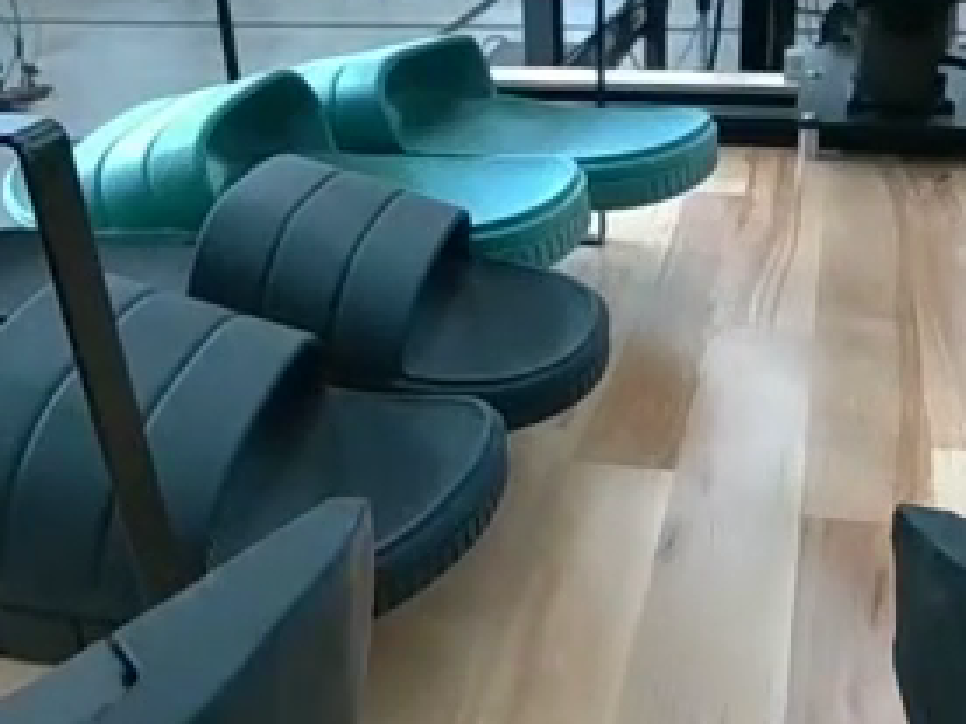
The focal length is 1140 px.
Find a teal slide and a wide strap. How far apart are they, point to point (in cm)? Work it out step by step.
Teal slide: at (418, 106), depth ≈ 52.4 cm
Wide strap: at (323, 243), depth ≈ 33.8 cm
Difference in the image plane ≈ 8.3 cm
Depth difference = 52.4 - 33.8 = 18.6 cm
Straight-line distance = sqrt(difference in the image plane^2 + depth difference^2) = sqrt(8.3^2 + 18.6^2) = 20.4 cm
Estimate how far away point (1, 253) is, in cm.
40.0
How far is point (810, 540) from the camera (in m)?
0.365
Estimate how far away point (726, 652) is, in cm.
32.0
